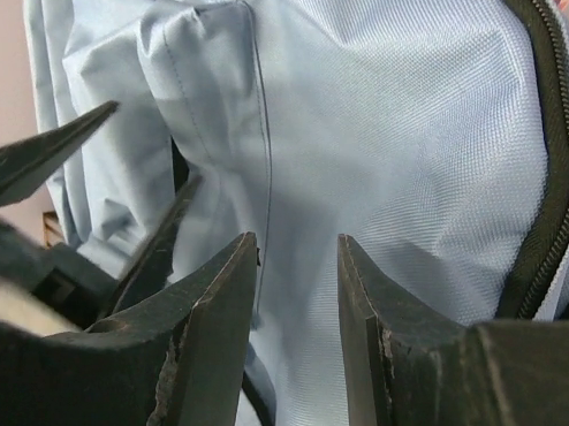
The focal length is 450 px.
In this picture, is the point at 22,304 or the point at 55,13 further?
the point at 55,13

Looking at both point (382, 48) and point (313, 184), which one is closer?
point (382, 48)

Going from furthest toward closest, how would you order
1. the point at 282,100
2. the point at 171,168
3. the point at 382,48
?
the point at 171,168 → the point at 282,100 → the point at 382,48

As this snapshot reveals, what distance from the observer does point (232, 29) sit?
216 mm

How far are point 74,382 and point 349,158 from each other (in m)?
0.170

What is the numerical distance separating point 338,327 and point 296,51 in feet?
0.441

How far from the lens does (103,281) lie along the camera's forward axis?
0.249 meters

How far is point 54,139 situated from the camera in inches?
8.88

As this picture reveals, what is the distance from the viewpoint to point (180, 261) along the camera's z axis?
323 mm

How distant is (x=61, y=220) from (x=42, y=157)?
22.9 centimetres

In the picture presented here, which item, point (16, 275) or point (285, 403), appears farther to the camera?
point (285, 403)

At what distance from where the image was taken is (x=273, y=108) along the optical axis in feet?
0.777

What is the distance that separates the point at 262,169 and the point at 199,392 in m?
0.185

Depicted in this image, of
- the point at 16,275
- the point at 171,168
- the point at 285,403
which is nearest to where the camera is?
the point at 16,275

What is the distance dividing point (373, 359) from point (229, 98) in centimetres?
20.6

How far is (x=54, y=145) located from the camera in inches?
8.82

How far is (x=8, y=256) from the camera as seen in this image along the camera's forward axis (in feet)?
0.652

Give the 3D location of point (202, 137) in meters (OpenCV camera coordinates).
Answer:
(-0.048, -0.045, 0.269)

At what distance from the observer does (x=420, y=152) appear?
6.45 inches

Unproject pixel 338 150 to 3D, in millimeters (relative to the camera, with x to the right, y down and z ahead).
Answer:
(25, -29, 210)

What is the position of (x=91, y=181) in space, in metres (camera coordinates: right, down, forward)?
(-0.157, -0.026, 0.376)

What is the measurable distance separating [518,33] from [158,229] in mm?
193

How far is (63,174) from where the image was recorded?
411 mm
